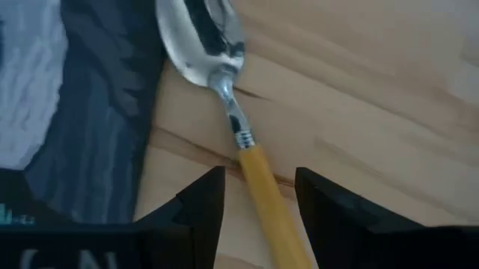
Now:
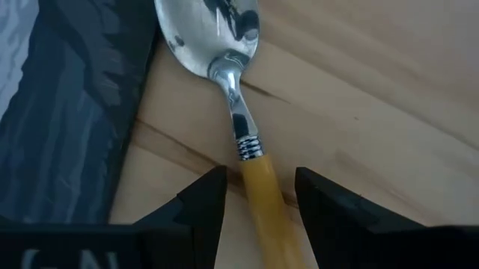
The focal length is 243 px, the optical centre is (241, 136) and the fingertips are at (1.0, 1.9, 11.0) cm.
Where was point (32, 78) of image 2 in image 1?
[67, 99]
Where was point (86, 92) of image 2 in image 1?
[111, 107]
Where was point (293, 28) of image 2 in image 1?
[272, 40]
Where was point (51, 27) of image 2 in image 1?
[78, 57]
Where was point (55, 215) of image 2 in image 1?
[94, 207]
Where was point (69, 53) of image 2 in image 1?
[94, 76]
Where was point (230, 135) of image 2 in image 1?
[229, 131]
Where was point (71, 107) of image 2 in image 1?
[100, 120]
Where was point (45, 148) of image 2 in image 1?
[82, 154]
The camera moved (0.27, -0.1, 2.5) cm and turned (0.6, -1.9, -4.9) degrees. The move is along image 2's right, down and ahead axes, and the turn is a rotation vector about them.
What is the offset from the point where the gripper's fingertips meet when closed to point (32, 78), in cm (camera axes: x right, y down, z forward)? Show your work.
In image 1: (67, 99)
Lens distortion: small
Corrected for the turn = (67, 99) rotated by (-0.6, 1.9, 4.9) degrees = (83, 88)
Disparity in x = 83 − 32 = 51 px
Pixels from centre = 83 − 241 = -158 px
Depth = (focal length × move right − pixels from centre × move ahead) / disparity = (243 × 0.27 − (-158) × 2.5) / 51 = (65.61 − (-395)) / 51 = 460.61 / 51 = 9.0 cm
Right of the camera = (x − centre x) × depth / focal length = (32 − 241) × 9.0 / 243 = -7.7 cm
Down from the camera = (y − centre y) × depth / focal length = (78 − 136) × 9.0 / 243 = -2.1 cm
From the fingertips = (right, down, depth) − fingertips = (-7.7, -2.1, 9.0) − (1.0, 1.9, 11.0) = (-8.7, -4.0, -2.0) cm
Would closing now pinch that exact spot? no
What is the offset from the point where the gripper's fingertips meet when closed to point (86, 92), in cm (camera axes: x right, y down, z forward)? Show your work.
In image 1: (111, 107)
Lens distortion: small
Corrected for the turn = (111, 107) rotated by (-0.6, 1.9, 4.9) degrees = (124, 100)
Disparity in x = 124 − 86 = 38 px
Pixels from centre = 124 − 241 = -117 px
Depth = (focal length × move right − pixels from centre × move ahead) / disparity = (243 × 0.27 − (-117) × 2.5) / 38 = (65.61 − (-292.5)) / 38 = 358.11 / 38 = 9.4 cm
Right of the camera = (x − centre x) × depth / focal length = (86 − 241) × 9.4 / 243 = -6.0 cm
Down from the camera = (y − centre y) × depth / focal length = (92 − 136) × 9.4 / 243 = -1.7 cm
From the fingertips = (right, down, depth) − fingertips = (-6.0, -1.7, 9.4) − (1.0, 1.9, 11.0) = (-7.0, -3.6, -1.6) cm
Would closing now pinch that exact spot? no
